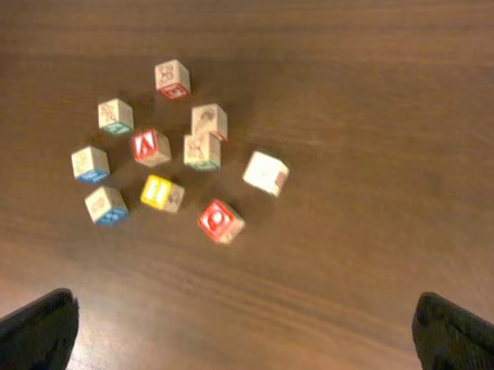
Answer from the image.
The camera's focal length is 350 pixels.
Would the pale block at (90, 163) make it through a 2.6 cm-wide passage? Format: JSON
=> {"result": false}
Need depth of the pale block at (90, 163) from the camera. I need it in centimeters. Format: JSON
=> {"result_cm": 41.2}
